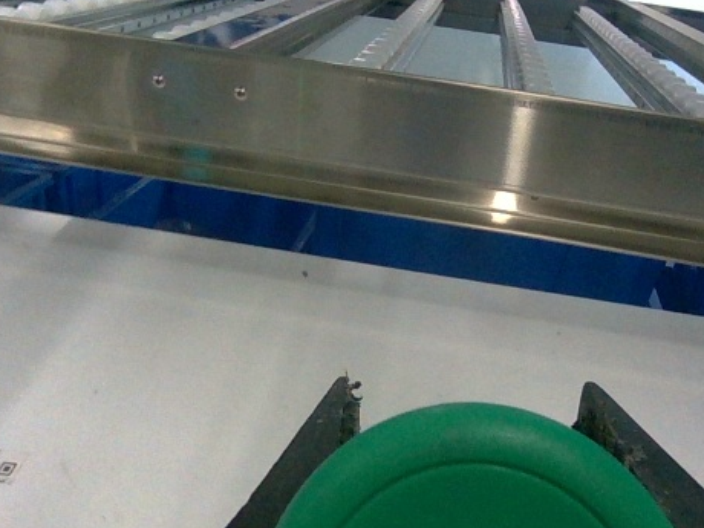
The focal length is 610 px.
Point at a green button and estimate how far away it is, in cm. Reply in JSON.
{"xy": [469, 508], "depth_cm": 6.3}
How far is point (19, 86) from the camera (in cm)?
41.3
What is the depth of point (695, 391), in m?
0.44
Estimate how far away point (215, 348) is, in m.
0.42
